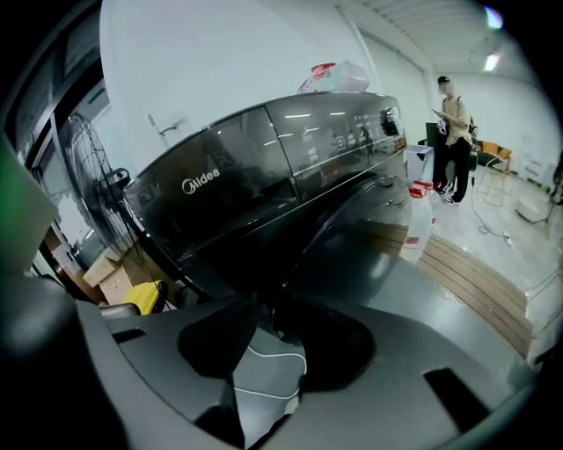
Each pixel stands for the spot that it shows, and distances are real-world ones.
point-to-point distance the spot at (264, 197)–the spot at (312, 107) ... 13.2 centimeters.
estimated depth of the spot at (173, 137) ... 55.1 centimeters.
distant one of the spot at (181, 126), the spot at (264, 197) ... The spot at (181, 126).
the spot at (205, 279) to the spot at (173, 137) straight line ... 85.9 centimeters.
